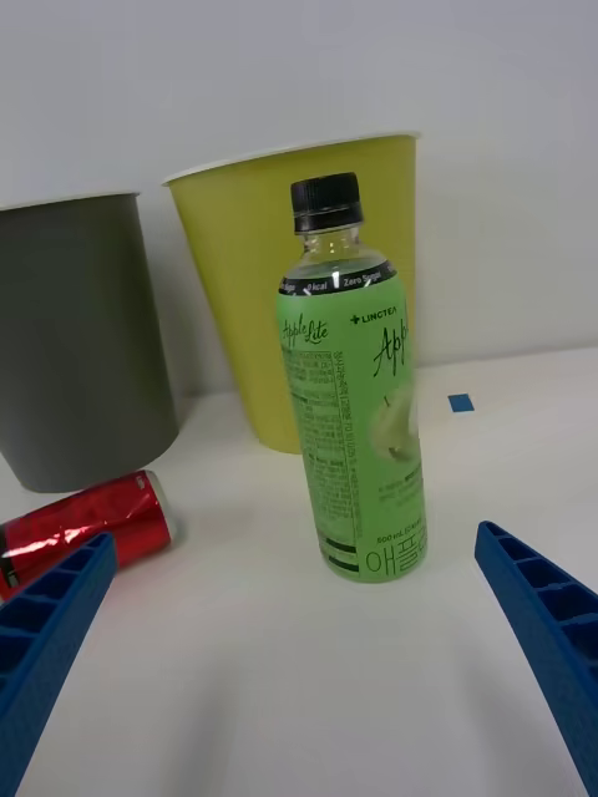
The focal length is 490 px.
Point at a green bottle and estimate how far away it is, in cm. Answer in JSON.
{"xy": [343, 328], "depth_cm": 20.9}
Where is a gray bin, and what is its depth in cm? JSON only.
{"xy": [84, 369], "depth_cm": 38.6}
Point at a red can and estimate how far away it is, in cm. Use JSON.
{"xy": [137, 516], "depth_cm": 30.1}
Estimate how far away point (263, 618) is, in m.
0.259
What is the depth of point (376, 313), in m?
0.209
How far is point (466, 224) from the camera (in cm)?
48.8
